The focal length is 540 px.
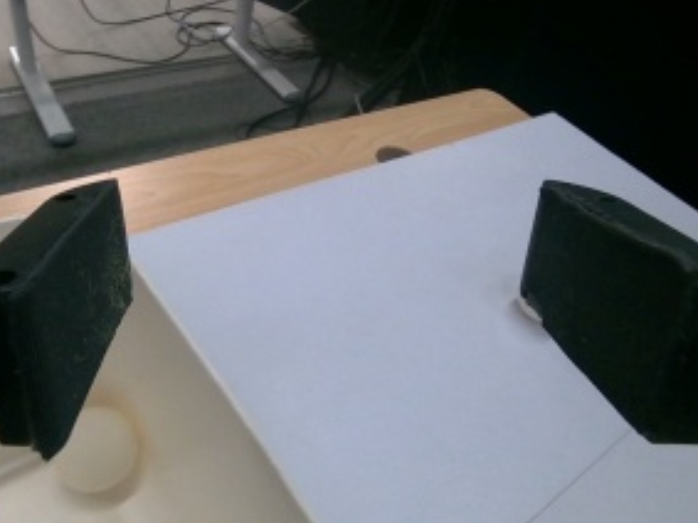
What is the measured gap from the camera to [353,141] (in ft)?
1.93

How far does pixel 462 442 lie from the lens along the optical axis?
1.112 feet

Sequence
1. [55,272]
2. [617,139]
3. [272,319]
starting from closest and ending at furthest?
[55,272] < [272,319] < [617,139]

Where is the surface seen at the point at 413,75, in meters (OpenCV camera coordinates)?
(0.194, -0.578, 1.683)

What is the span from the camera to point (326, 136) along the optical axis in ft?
1.91

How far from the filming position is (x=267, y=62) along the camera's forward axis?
200.3 cm

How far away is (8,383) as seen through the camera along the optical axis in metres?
0.07

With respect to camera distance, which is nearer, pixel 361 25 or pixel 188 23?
pixel 361 25

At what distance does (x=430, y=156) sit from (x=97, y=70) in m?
1.62

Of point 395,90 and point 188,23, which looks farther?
point 188,23

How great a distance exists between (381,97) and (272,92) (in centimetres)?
43.6

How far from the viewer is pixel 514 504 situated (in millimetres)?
321

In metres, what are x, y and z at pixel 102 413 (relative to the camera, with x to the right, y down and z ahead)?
(-0.128, 0.079, 0.264)

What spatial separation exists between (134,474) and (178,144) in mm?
1456

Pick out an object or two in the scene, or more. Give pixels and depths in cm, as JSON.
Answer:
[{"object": "egg", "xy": [97, 450], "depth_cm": 26.2}, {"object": "bin", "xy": [240, 445], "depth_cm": 16.3}]

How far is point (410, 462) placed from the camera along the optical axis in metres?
0.32

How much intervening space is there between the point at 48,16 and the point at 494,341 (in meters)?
2.20

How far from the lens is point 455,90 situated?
1.70 meters
